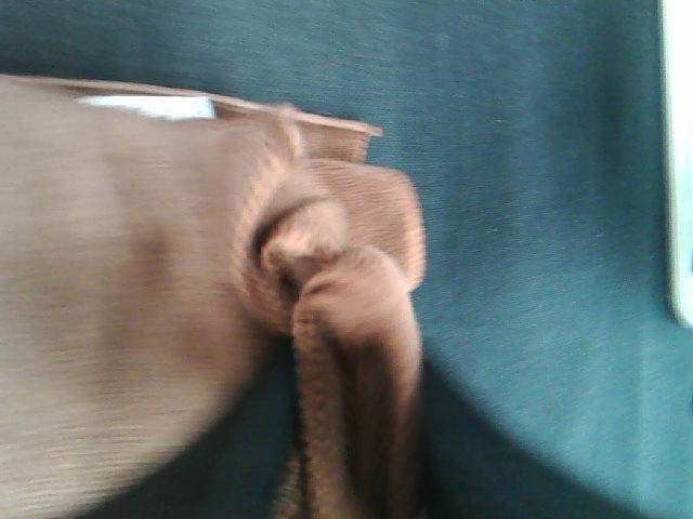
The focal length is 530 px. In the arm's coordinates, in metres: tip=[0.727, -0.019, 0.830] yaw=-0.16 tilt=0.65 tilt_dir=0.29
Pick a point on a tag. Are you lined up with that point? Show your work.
Tag: at (169, 107)
Where the gripper would land if lowered straight down: (196, 301)
Error right in the picture ~ -0.012 m
Error up in the picture ~ 0.067 m
Picture right, in the arm's axes = (cos(yaw), sin(yaw)) = (cos(-0.16), sin(-0.16)) = (0.987, -0.159)
Picture up, in the arm's axes = (-sin(yaw), cos(yaw)) = (0.159, 0.987)
Move = error right * picture right + error up * picture up = -0.012 * (0.987, -0.159) + 0.067 * (0.159, 0.987) = (-0.001, 0.068) m
Target = tip + move = (0.727, -0.019) + (-0.001, 0.068) = (0.726, 0.049) m
Length of the move = sqrt((-0.001)**2 + 0.068**2) = 0.068 m
Lined up (within 0.02 m)? 0.068 >= 0.02, so no
